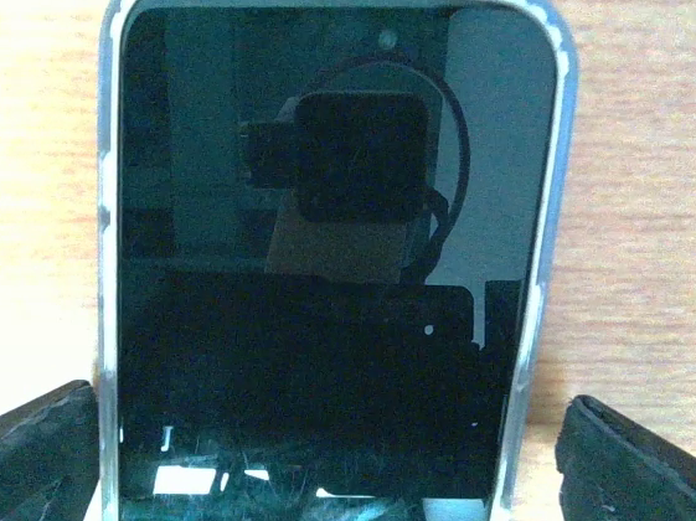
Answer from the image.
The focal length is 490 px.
Query: Work out how far point [648, 402] is from the camera's viewpoint. Reply in plain English.
Result: The distance from the camera to point [648, 402] is 10.0 centimeters.
Query: How far from point [216, 209] is point [104, 159]? Reply in plain English.
Result: distance from point [104, 159] to point [216, 209] is roughly 2.0 centimeters
Query: Tell me the distance between the camera and point [615, 53]. Reply in plain English.
Result: In this image, the depth of point [615, 53] is roughly 8.7 centimeters.
Query: Say how far point [648, 402] is from point [371, 400]. Reply in plain English.
Result: distance from point [648, 402] to point [371, 400] is roughly 5.7 centimeters
Query: How far does point [335, 60] lie from the point of view of this shot? Reply in plain English.
Result: Looking through the camera, point [335, 60] is about 7.7 centimeters away.
Query: Estimate the distance that separates point [459, 25] and point [335, 60]. Reply in plain English.
Result: Point [335, 60] lies at a distance from point [459, 25] of about 2.2 centimeters.
